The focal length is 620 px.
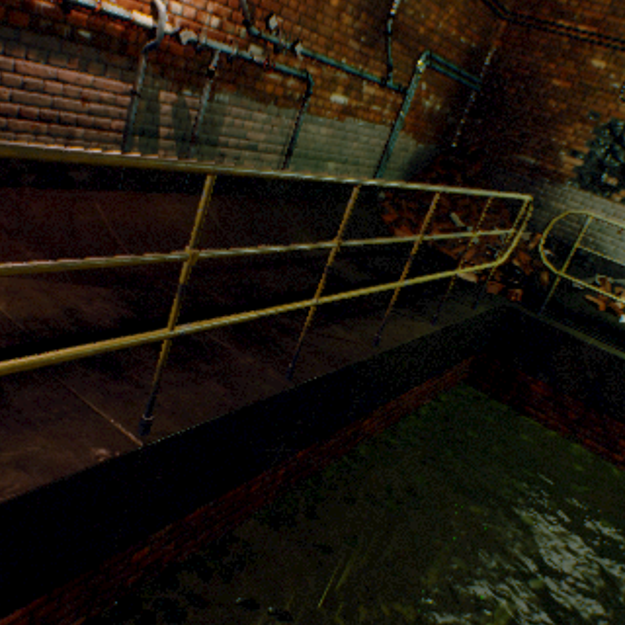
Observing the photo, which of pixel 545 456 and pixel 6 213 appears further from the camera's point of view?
pixel 545 456

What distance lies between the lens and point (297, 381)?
4.01 meters

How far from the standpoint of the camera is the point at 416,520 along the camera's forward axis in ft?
29.6

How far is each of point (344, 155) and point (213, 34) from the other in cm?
289

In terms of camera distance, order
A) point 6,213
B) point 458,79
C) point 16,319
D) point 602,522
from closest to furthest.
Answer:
1. point 16,319
2. point 6,213
3. point 602,522
4. point 458,79

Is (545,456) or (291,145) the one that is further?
(545,456)

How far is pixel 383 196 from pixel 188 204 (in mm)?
4010

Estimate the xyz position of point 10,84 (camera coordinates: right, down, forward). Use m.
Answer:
(-1.95, -1.45, 3.98)

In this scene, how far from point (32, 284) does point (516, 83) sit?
8.41 meters

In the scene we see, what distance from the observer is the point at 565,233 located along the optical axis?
9.71 m

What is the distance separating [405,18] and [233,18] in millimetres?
2963

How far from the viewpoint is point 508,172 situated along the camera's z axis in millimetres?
10029

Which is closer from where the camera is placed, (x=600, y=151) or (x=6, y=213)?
(x=6, y=213)

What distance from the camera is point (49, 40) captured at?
13.4ft

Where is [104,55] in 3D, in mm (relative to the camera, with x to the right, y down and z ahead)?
(-1491, -1807, 4453)

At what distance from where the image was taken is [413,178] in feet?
31.9

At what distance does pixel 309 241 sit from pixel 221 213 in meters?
1.19

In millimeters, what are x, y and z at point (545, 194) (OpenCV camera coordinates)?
(3460, -1742, 9788)

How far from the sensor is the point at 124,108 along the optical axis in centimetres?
479

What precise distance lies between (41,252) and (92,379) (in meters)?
1.18

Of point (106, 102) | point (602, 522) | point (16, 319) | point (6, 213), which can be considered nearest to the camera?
point (16, 319)

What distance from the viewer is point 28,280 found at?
365 cm

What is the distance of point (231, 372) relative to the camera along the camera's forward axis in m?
3.82
